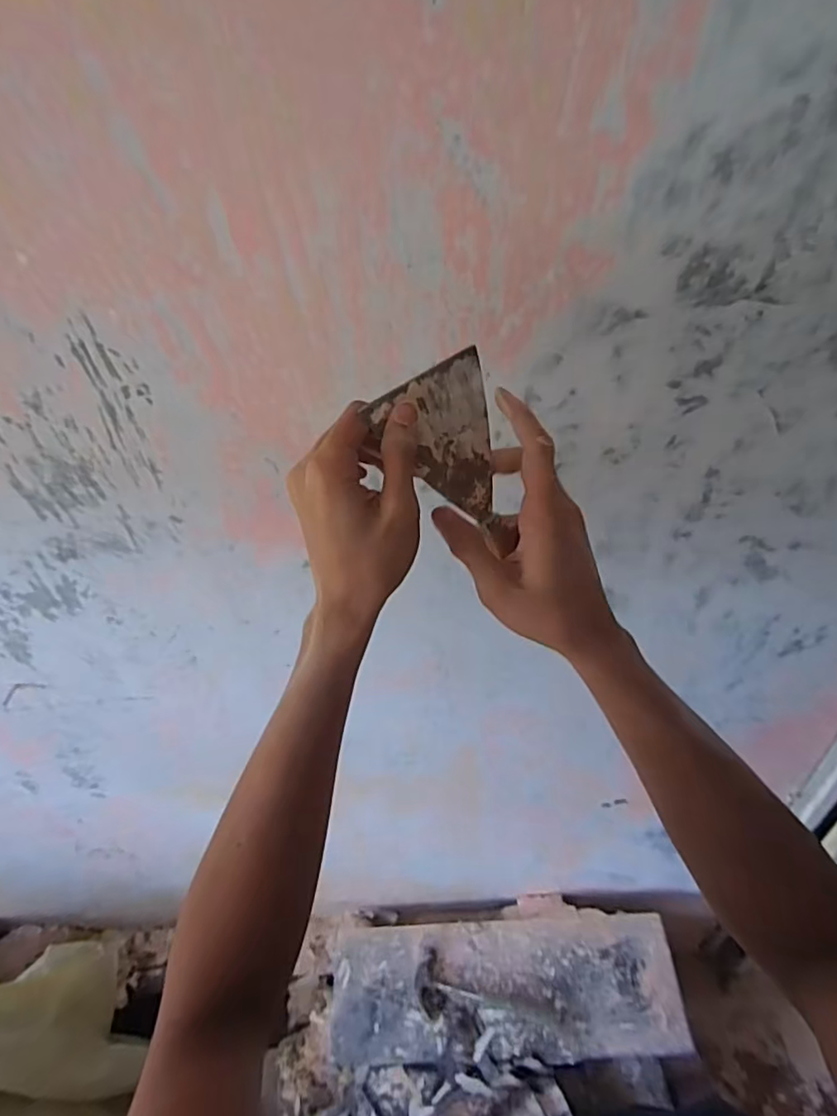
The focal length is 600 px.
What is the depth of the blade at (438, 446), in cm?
36.9
